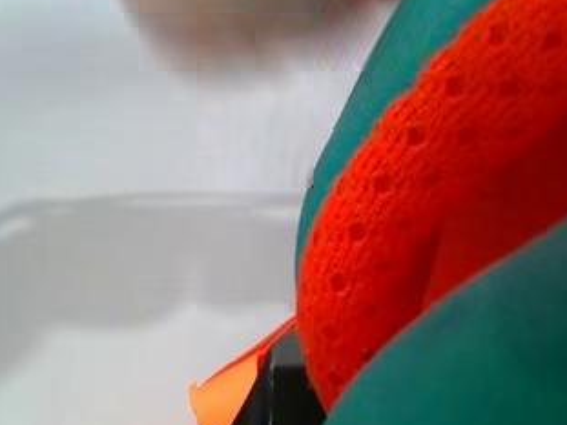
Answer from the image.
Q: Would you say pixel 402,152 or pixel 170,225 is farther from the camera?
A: pixel 170,225
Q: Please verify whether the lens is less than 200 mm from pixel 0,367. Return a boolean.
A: False
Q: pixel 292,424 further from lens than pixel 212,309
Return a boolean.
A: False
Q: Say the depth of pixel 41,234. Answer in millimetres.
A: 347
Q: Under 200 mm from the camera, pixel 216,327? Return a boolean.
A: False
